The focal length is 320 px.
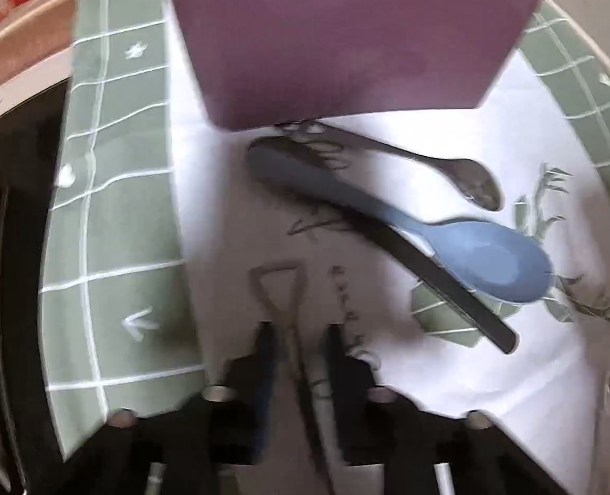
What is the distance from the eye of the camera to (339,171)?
157mm

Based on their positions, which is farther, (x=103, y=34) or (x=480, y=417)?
(x=103, y=34)

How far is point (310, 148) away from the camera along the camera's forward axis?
6.31 inches

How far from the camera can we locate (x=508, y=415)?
4.61 inches

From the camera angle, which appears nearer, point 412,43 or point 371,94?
point 412,43

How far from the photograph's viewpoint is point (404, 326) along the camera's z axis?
0.132 m

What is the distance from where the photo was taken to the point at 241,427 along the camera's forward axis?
0.075 metres

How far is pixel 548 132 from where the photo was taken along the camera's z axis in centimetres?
18.2

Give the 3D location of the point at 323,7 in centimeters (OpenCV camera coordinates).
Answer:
(0.8, -9.5, 10.1)

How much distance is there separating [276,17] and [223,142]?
2.89 inches

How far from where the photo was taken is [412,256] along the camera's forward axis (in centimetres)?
14.3

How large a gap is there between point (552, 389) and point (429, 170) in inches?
5.47

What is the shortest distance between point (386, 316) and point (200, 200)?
0.100m

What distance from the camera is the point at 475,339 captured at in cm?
13.1

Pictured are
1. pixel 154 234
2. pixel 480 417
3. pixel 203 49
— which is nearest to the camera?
pixel 480 417

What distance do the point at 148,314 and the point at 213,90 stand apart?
10.6 centimetres

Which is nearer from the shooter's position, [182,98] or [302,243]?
[302,243]

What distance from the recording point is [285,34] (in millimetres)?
112

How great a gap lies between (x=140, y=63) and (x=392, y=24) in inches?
6.63

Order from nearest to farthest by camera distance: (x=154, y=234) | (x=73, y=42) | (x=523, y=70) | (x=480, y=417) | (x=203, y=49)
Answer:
(x=480, y=417) → (x=203, y=49) → (x=154, y=234) → (x=73, y=42) → (x=523, y=70)

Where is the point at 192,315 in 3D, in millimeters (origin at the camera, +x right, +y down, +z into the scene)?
(-48, 29, 129)

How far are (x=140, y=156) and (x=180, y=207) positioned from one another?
0.134ft

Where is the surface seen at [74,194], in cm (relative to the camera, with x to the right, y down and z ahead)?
(-12.4, -2.9, 14.0)
